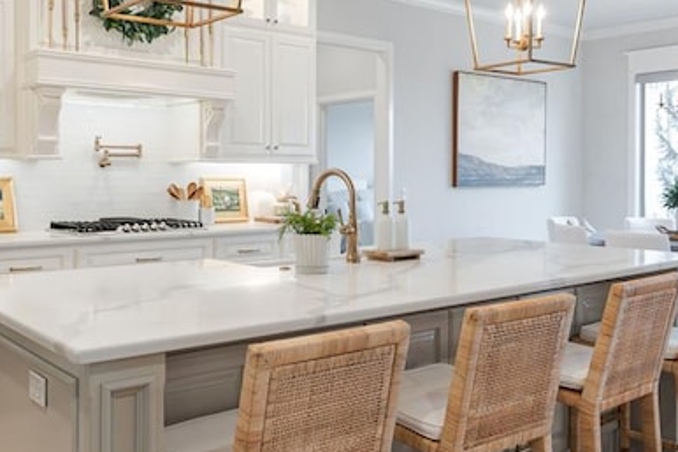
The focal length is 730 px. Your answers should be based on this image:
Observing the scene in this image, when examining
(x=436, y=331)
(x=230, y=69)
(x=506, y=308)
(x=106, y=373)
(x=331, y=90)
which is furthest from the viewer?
(x=331, y=90)

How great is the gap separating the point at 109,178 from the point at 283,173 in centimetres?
140

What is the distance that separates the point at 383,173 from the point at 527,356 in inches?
169

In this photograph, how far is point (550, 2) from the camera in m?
6.82

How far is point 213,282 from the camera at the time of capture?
2.34 meters

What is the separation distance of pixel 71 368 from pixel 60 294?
1.62ft

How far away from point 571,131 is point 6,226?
20.2 ft

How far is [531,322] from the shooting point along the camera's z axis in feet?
6.75

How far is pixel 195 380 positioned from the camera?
1979 millimetres

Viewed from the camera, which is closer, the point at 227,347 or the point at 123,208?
the point at 227,347

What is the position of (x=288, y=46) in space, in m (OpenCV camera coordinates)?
(-0.36, -1.30, 5.20)

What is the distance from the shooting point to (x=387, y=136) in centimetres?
629

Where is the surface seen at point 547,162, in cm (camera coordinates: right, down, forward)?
(219, -68, 791)

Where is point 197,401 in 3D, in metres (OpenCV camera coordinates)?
(-0.39, 0.47, 1.99)

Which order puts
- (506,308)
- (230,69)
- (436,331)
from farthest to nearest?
(230,69)
(436,331)
(506,308)

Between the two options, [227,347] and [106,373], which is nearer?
[106,373]

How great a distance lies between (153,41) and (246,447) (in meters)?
3.40

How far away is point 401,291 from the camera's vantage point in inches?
89.9

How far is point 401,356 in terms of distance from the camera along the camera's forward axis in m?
1.72

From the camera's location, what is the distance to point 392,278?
2512 millimetres

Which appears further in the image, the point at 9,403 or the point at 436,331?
the point at 436,331

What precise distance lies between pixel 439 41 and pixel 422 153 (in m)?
1.08

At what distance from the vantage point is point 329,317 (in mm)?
1925
